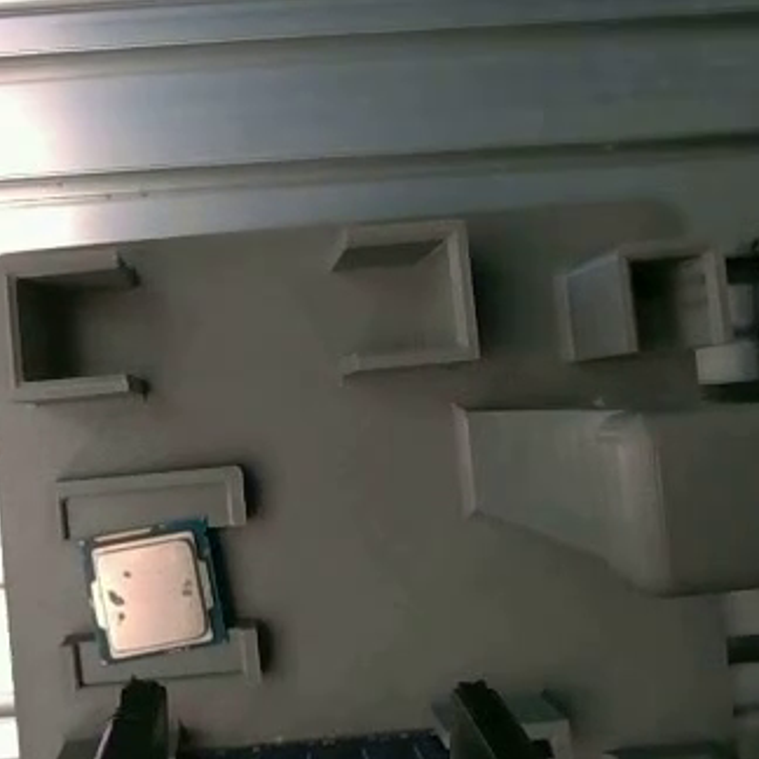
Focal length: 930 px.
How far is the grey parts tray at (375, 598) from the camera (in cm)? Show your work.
Real span ≈ 15.3 cm
Edges: (334, 228), (375, 730)
Span in the image = √((375 − 334)² + (730 − 228)²) = 504 px
Depth = focal length × real span ÷ span in the image = 930 × 15.3 ÷ 504 = 28.2 cm
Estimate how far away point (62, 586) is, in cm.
27.8
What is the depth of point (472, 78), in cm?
29.6
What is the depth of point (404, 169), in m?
0.295
